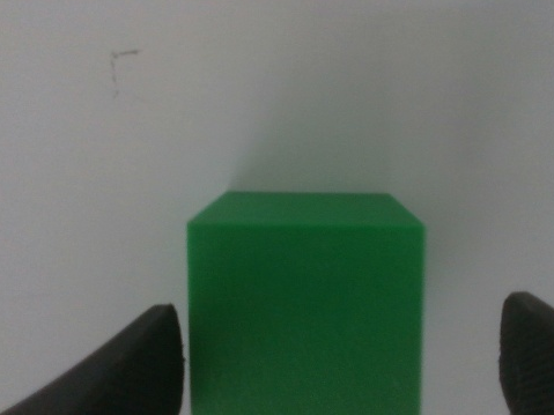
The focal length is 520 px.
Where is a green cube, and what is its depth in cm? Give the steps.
Pixel: (307, 302)
Endpoints: (189, 303), (422, 303)
Span in the image = 422 - 189 = 233 px
Physical span ≈ 5.2 cm
Depth = focal length · physical span / span in the image = 520 · 5.2 / 233 = 11.6 cm
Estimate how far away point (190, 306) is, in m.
0.113
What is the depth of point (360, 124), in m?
0.164
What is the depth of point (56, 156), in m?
0.164
